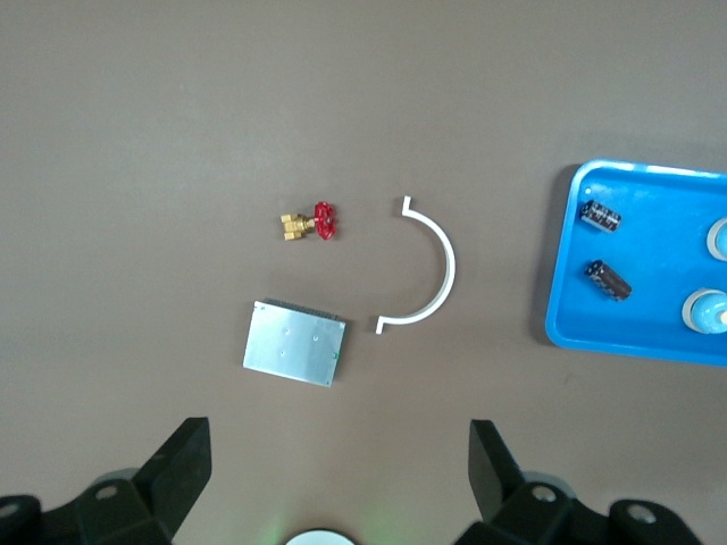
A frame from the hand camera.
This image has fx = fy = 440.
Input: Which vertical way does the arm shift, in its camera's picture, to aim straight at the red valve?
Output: up
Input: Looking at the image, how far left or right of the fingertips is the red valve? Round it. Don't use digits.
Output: left: five centimetres
